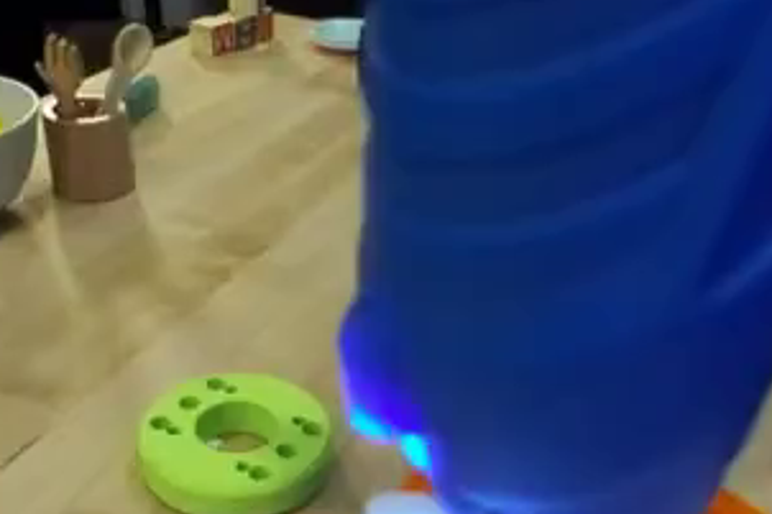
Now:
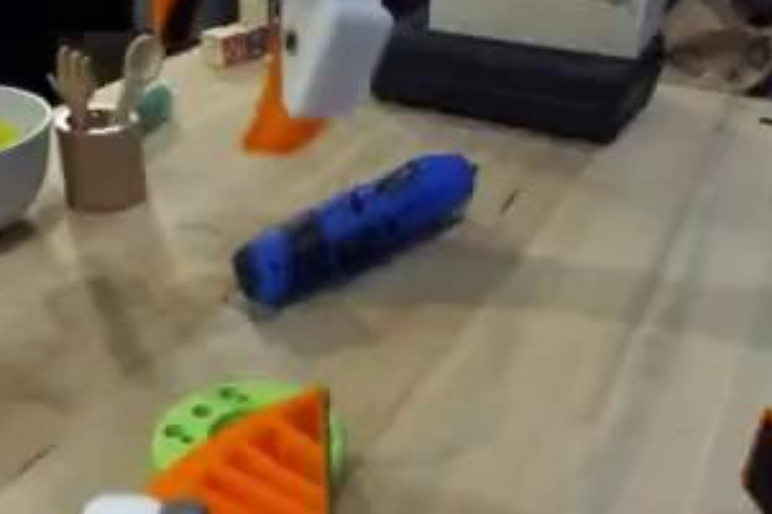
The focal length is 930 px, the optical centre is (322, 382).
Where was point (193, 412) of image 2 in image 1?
[179, 405]
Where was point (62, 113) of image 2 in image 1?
[49, 103]
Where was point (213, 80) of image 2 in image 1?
[202, 70]
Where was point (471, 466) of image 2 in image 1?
hidden
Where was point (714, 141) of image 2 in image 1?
hidden
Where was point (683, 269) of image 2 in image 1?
hidden
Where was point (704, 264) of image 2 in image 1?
hidden
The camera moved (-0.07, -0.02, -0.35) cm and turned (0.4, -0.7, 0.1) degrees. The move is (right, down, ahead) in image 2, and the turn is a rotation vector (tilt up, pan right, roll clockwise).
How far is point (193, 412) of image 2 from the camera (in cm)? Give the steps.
In image 1: (179, 405)
Lens distortion: small
Corrected for the turn = (179, 405) rotated by (-0.4, 0.7, -0.1) degrees = (191, 412)
Disparity in x = 191 - 193 = -2 px, too small to triangulate
Estimated depth ≈ 43.7 cm
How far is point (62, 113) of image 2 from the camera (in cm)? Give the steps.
In image 1: (49, 103)
Lens distortion: small
Corrected for the turn = (49, 103) rotated by (-0.4, 0.7, -0.1) degrees = (61, 111)
Disparity in y = 111 - 113 = -2 px, too small to triangulate
Estimated depth ≈ 64.8 cm
